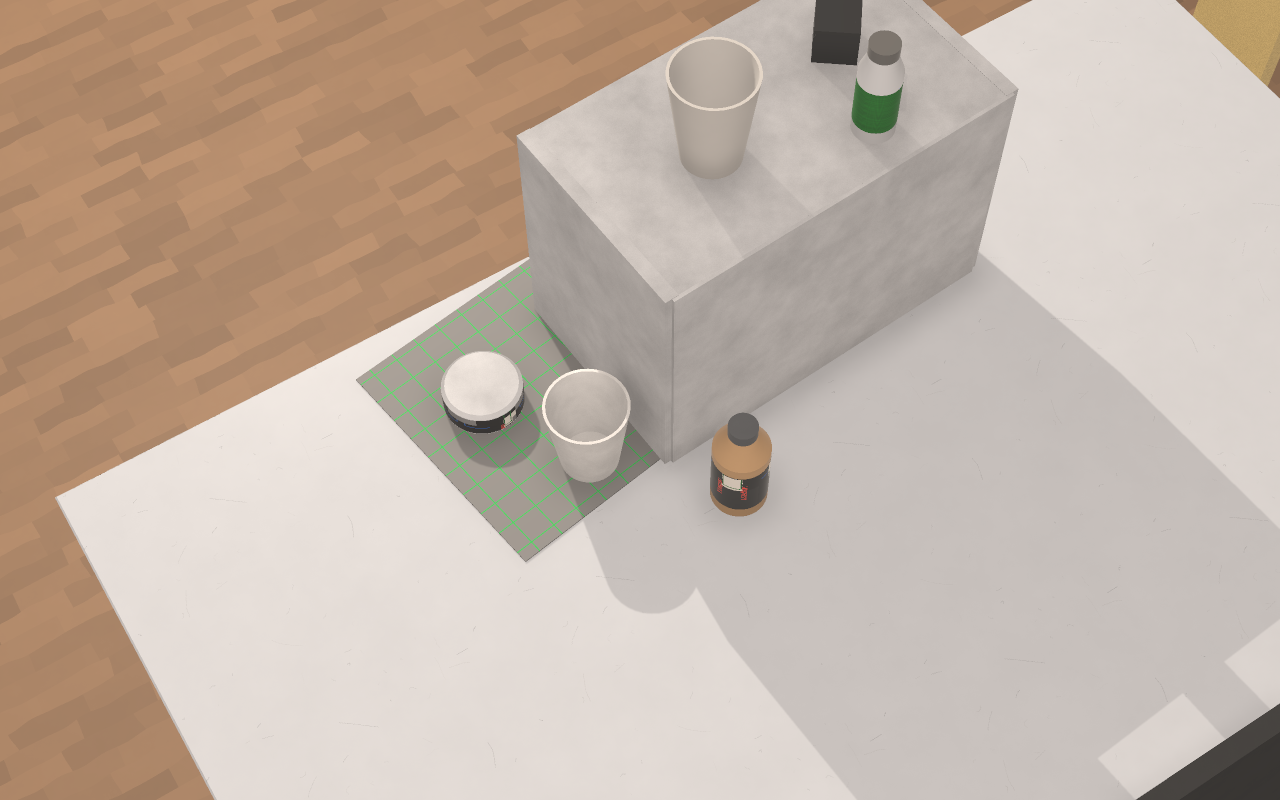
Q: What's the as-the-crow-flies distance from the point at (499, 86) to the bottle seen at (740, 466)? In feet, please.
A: 5.6 ft or so.
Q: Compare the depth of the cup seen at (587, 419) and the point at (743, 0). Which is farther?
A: I think the point at (743, 0).
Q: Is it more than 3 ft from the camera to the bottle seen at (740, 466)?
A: Yes.
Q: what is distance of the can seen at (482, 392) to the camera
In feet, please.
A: That's 6.3 ft.
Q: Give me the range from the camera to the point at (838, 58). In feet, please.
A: Close to 5.9 ft.
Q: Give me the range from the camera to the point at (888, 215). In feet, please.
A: Maybe 5.9 ft.
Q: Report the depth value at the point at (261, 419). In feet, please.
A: The depth is 6.4 ft.
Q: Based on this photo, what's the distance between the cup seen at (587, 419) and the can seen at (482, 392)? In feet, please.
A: roughly 0.4 ft
